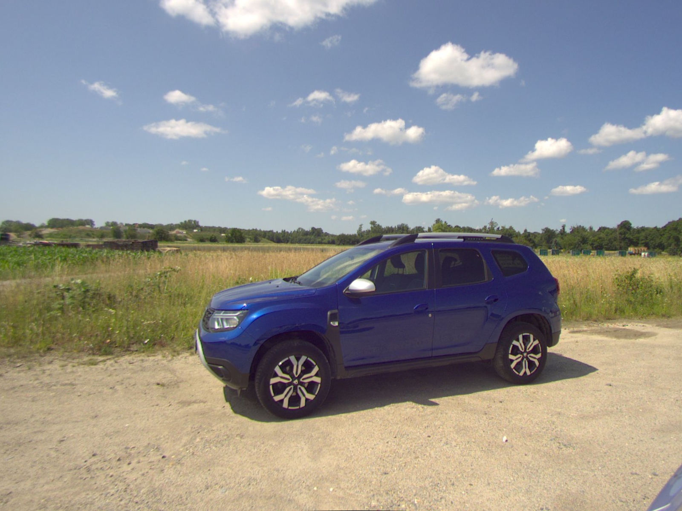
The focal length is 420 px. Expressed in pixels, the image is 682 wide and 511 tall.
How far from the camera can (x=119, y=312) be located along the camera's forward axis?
737 cm

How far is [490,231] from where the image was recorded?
503 cm

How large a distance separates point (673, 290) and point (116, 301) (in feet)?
47.0

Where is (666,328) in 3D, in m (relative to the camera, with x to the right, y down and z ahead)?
(6.52, 1.41, 8.19)

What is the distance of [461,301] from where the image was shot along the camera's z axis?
4.45m

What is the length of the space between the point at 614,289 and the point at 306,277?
29.9ft

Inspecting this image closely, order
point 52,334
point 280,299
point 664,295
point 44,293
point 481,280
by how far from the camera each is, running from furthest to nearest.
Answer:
point 664,295
point 44,293
point 52,334
point 481,280
point 280,299

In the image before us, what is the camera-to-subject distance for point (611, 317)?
31.0 feet

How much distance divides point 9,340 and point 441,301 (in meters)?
5.74

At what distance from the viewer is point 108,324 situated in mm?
6238

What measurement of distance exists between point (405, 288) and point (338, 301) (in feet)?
2.42

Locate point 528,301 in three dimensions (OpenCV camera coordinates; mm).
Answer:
(2133, 500, 4718)

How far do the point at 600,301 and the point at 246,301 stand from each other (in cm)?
960

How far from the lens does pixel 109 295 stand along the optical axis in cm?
834

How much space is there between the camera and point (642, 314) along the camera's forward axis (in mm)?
9638

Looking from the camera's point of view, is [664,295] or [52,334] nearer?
[52,334]

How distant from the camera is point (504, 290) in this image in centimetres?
466

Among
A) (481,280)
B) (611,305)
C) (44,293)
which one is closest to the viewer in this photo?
(481,280)

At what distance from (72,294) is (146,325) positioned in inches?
68.8

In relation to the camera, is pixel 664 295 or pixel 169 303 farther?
pixel 664 295

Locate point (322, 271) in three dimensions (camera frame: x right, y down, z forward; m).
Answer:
(-0.19, 0.16, 4.64)

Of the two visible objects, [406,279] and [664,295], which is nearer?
[406,279]

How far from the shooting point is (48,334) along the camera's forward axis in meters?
6.10
